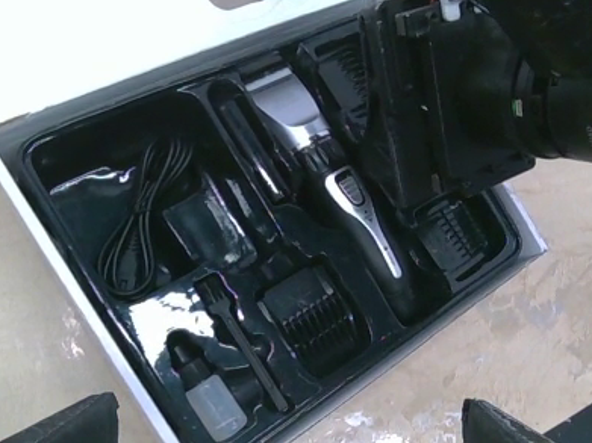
How far away along the pointing direction is the small bottle from the gripper fingertips? Tell me briefly. Answer: It's 3.4 in.
Where is the small bottle left-right relative to the gripper fingers, and how far? Tell me briefly. Answer: Maybe 1.8 in left.
